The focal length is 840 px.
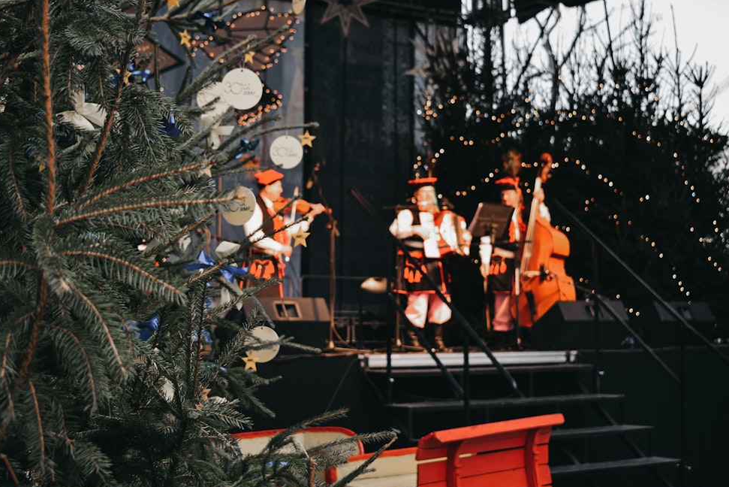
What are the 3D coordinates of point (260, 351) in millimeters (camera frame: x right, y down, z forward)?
(-299, 309, 2399)

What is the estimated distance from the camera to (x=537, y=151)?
10.1 m

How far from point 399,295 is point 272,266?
175 cm

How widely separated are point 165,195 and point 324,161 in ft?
32.0

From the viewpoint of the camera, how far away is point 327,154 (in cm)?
1077

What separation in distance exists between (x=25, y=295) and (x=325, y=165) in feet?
32.0

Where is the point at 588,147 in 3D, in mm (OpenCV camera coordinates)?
(2602, -1110, 9692)

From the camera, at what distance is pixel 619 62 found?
9848 mm

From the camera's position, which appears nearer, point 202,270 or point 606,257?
point 202,270

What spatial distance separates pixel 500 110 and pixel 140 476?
9818mm

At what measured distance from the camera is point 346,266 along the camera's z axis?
421 inches

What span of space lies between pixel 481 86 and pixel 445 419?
19.8ft

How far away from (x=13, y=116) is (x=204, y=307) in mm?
394

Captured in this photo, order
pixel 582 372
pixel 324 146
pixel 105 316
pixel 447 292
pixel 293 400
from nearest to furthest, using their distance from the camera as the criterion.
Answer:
pixel 105 316 < pixel 293 400 < pixel 582 372 < pixel 447 292 < pixel 324 146

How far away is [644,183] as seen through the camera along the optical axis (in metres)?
9.21

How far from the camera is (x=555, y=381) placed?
6466mm

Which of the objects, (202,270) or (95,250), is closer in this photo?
(95,250)

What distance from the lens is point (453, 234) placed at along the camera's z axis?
26.1 ft

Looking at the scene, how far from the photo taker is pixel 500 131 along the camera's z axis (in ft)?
34.7

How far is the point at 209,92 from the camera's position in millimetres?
2251

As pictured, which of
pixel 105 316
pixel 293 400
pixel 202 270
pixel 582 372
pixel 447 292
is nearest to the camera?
pixel 105 316

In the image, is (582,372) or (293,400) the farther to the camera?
(582,372)

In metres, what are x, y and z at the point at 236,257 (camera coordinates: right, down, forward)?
(-0.25, 0.03, 1.63)
